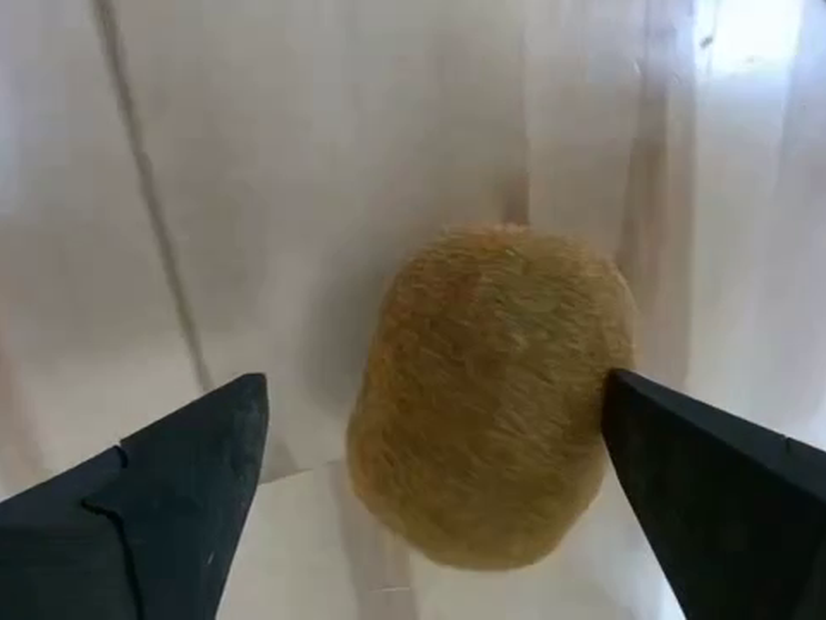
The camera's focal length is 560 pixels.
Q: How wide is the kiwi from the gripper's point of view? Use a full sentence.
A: The breadth of the kiwi is about 0.045 meters.
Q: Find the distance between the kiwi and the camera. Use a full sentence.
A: In this image, the depth of the kiwi is roughly 0.101 meters.
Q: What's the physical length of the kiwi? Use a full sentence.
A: The real-world length of the kiwi comes to approximately 0.066 meters.
